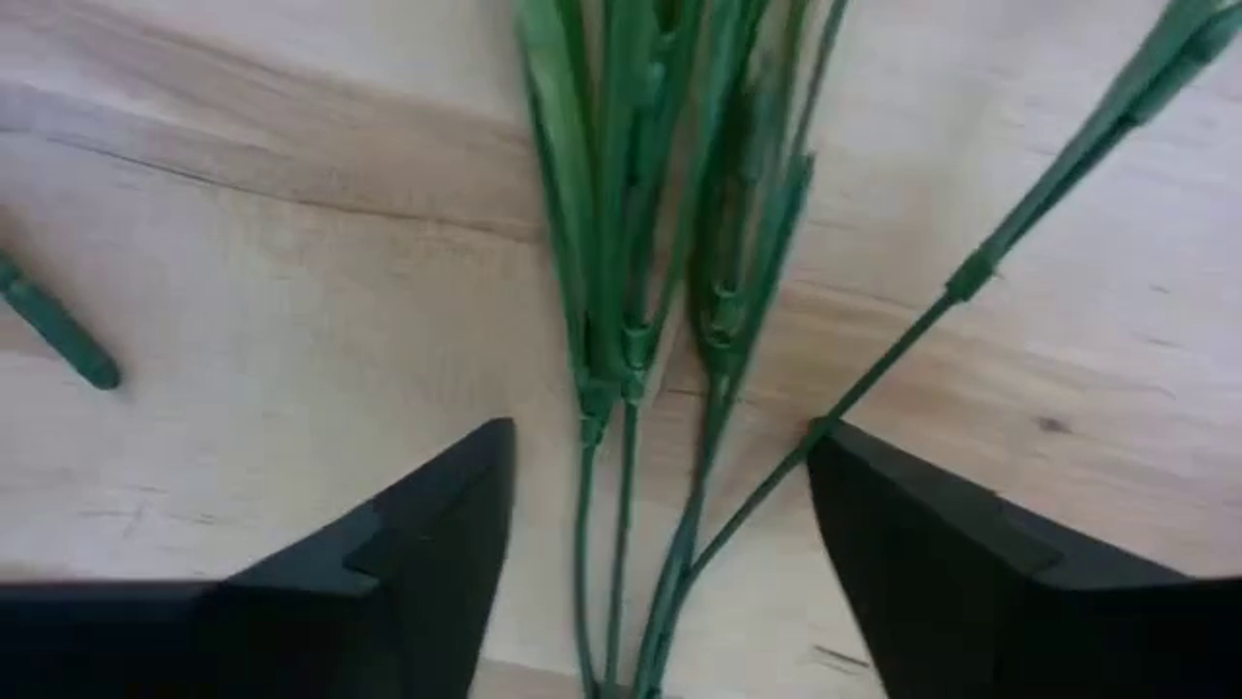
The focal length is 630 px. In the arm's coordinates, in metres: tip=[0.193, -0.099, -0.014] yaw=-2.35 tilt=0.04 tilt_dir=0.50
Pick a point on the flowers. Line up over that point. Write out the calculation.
Flowers: at (641, 292)
Spot straight below the gripper: (677, 440)
Gap right in the picture ≈ -0.006 m
Gap up in the picture ≈ 0.028 m
Picture right, in the arm's axes = (cos(yaw), sin(yaw)) = (cos(-2.35), sin(-2.35)) = (-0.703, -0.711)
Picture up, in the arm's axes = (-sin(yaw), cos(yaw)) = (0.711, -0.703)
Move = gap right × picture right + gap up × picture up = -0.006 × (-0.703, -0.711) + 0.028 × (0.711, -0.703) = (0.024, -0.015) m
Goal = tip + move = (0.193, -0.099) + (0.024, -0.015) = (0.217, -0.114) m
Distance to move = √(0.024² + (-0.015)²) = 0.028 m
Lined up to begin with (within 0.02 m)? 0.028 ≥ 0.02, so no
